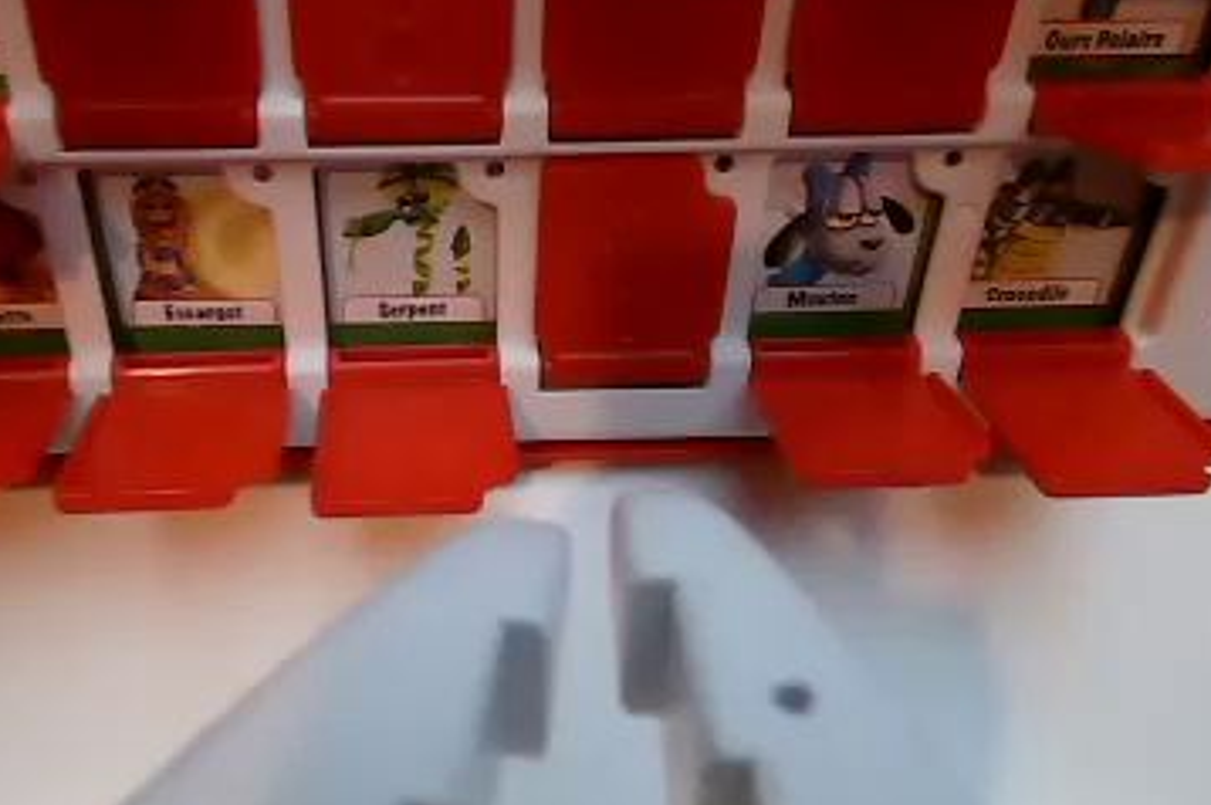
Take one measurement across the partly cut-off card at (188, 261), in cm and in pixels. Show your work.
Actual span ≈ 2.5 cm
Edges: (104, 266), (276, 256)
Span in the image = sqrt((276 - 104)^2 + (266 - 256)^2) = 172 px
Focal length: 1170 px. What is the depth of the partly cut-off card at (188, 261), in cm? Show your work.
Depth = focal length * actual span / span in the image = 1170 * 2.5 / 172 = 17.0 cm
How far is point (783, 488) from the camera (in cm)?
19.4
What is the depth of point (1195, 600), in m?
0.191
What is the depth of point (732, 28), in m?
0.147
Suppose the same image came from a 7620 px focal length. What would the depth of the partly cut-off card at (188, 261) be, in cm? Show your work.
Depth = focal length * actual span / span in the image = 7620 * 2.5 / 172 = 110.8 cm
